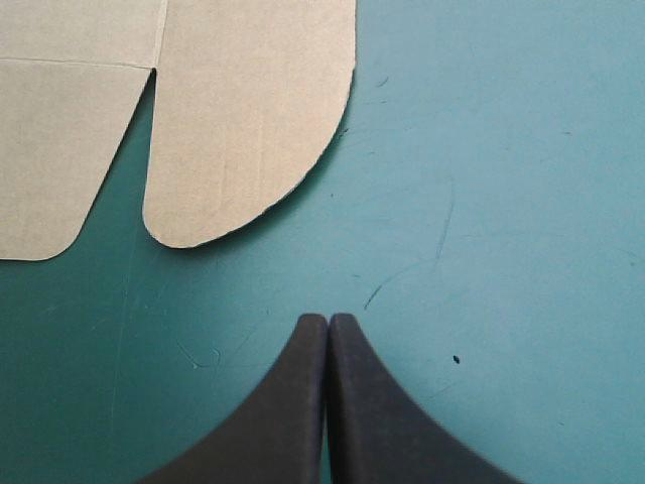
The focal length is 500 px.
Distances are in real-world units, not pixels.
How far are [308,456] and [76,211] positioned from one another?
0.195 m

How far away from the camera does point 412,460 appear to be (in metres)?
0.064

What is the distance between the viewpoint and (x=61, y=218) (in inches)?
8.78

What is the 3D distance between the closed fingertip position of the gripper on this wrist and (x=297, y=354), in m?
0.027

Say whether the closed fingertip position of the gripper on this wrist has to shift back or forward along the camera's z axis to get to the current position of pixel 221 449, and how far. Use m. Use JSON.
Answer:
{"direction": "back", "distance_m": 0.056}

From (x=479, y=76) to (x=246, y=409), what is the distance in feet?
0.681

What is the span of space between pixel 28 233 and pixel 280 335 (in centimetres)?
12.1

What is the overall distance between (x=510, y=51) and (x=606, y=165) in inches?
2.75

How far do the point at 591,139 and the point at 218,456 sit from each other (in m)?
0.221

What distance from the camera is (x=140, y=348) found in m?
0.206

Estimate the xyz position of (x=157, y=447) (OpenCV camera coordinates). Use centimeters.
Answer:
(-6.4, 8.9, 19.5)

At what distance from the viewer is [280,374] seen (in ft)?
0.292

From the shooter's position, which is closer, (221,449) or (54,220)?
(221,449)

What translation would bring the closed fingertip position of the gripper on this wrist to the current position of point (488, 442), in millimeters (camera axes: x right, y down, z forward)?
(63, 54, 71)

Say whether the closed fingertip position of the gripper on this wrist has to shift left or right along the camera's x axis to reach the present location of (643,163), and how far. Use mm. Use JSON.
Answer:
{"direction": "right", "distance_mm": 141}

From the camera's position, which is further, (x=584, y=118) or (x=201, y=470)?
(x=584, y=118)

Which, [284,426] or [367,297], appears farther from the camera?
[367,297]

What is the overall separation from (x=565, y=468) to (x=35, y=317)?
0.220 metres

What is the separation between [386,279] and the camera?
0.212 metres

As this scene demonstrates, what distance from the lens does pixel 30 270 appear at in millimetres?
218

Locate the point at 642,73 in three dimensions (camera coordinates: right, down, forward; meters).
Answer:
(0.152, -0.069, 0.237)

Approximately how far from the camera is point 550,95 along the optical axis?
23.5 centimetres

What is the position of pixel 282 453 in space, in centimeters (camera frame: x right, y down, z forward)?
(-0.5, 3.1, 6.6)

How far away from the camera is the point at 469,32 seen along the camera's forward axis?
248 mm

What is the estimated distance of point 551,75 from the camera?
0.238 m
